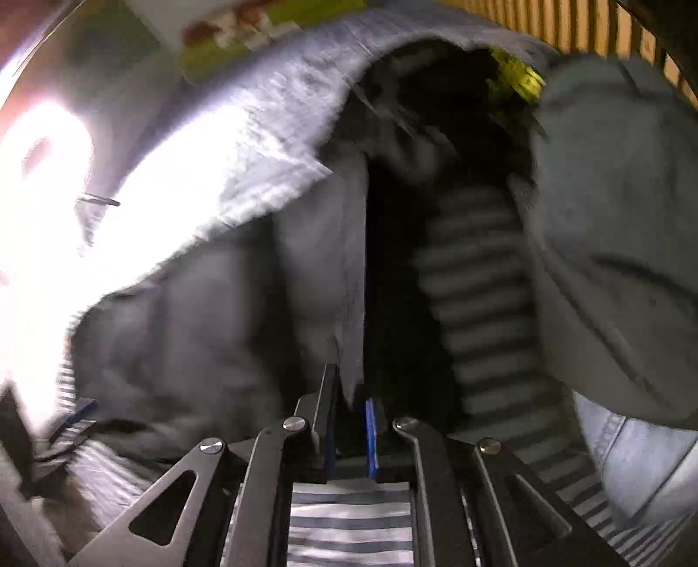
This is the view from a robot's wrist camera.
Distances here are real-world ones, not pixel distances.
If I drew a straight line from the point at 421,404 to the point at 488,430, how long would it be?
4.7 cm
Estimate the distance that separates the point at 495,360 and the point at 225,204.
28.1 cm
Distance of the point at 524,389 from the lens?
12.7 cm
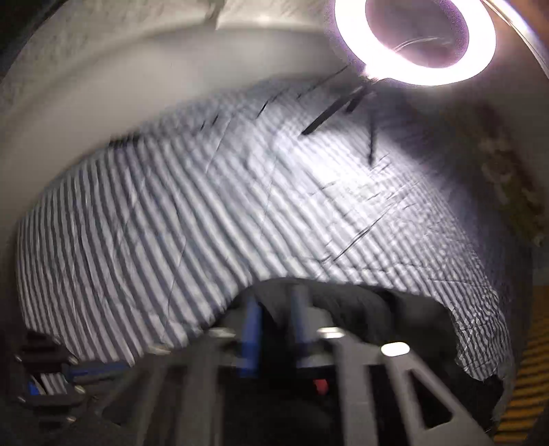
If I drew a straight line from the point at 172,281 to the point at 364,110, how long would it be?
58.2 cm
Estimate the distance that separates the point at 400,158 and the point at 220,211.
41.2 cm
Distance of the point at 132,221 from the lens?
23.3 cm
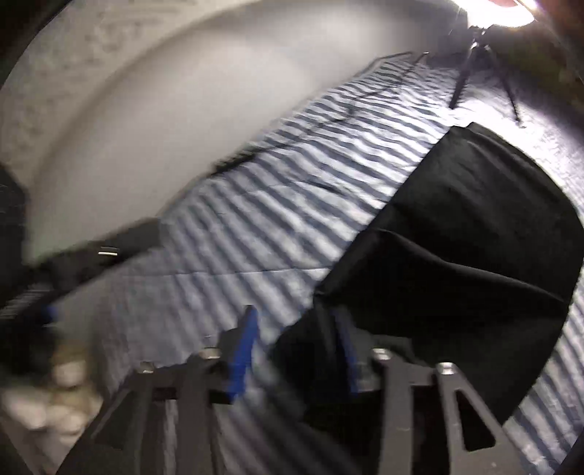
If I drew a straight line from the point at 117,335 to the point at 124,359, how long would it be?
3.4 cm
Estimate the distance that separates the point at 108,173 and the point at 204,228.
17.3 cm
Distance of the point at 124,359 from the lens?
18.4 cm
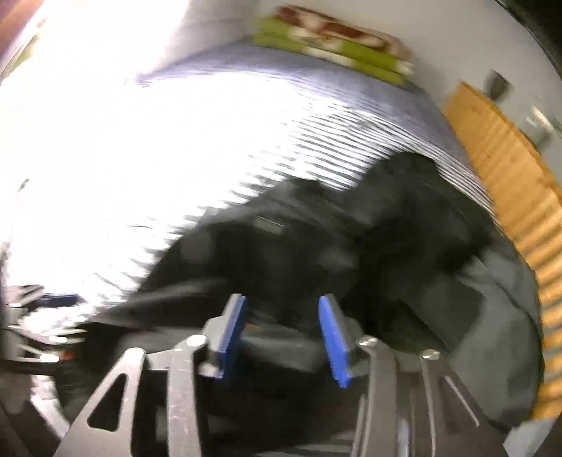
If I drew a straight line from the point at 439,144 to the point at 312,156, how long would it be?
48.7 cm
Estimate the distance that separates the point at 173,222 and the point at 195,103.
33.9 cm
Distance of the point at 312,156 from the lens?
36.5 cm
